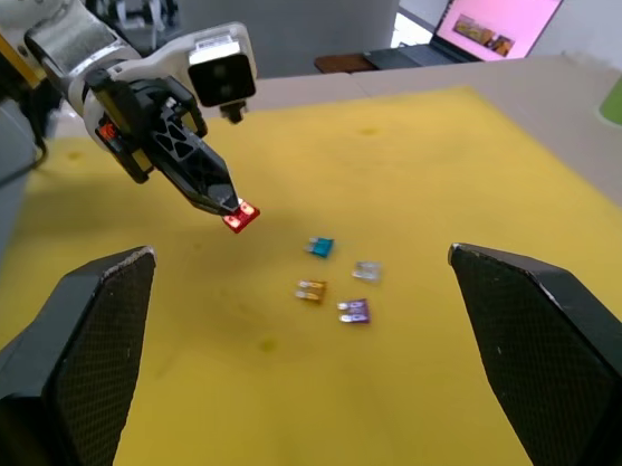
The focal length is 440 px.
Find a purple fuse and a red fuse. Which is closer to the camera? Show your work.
Purple fuse: at (355, 311), depth ≈ 29.3 cm
Red fuse: at (236, 221), depth ≈ 26.0 cm
Comparison: 26.0 < 29.3
Closer: red fuse
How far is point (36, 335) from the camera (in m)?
0.063
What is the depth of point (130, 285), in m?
0.086
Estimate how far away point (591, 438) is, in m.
0.061
